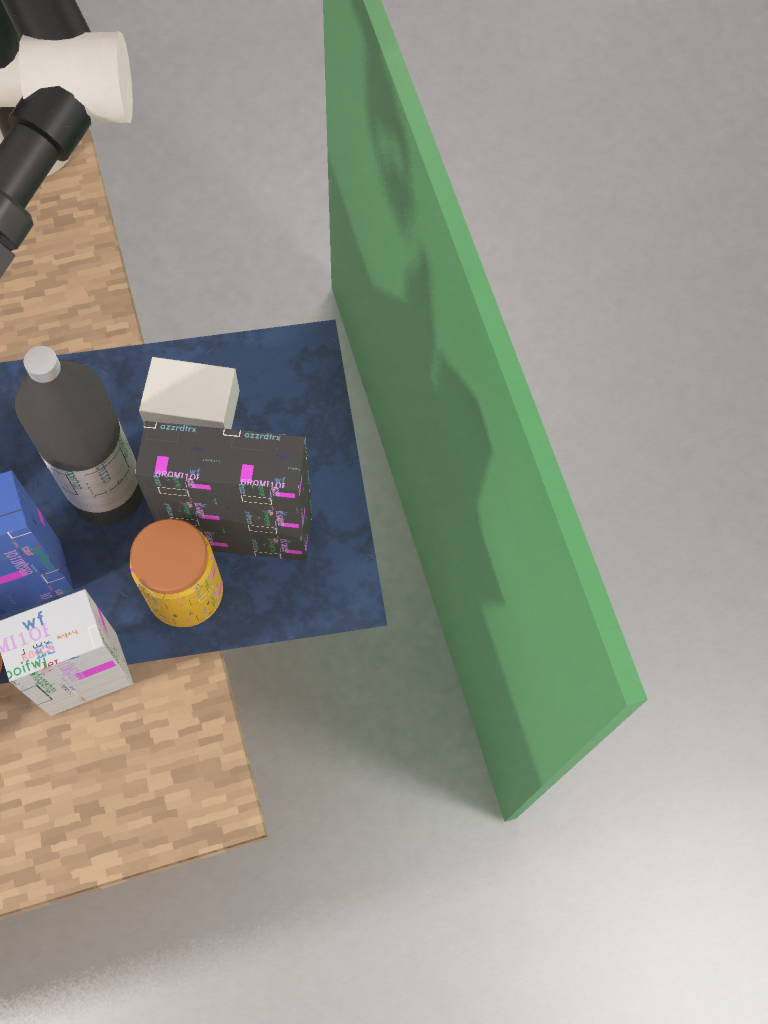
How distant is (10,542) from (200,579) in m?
0.191

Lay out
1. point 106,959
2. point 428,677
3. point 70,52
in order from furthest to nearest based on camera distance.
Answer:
point 428,677 → point 106,959 → point 70,52

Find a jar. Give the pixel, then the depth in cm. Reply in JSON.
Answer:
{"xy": [176, 572], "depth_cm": 118.3}

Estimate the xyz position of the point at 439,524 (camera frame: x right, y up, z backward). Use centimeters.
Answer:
(8.2, -1.9, -172.2)

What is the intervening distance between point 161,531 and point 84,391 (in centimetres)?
17.1

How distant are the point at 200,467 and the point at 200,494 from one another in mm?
40

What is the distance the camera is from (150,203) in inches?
89.10

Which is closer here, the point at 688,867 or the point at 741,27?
the point at 688,867

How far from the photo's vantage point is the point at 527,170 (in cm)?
231.5

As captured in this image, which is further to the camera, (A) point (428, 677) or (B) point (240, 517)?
(A) point (428, 677)

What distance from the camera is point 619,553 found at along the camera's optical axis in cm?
202.2

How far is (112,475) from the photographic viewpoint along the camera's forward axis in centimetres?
123.6

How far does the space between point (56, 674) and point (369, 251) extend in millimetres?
835

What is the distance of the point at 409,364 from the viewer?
5.322 ft

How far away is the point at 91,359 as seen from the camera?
1.416 meters

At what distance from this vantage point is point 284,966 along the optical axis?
5.784ft

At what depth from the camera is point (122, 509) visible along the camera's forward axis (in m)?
1.316

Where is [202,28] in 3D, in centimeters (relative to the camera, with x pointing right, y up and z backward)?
(-38.0, 101.2, -242.6)
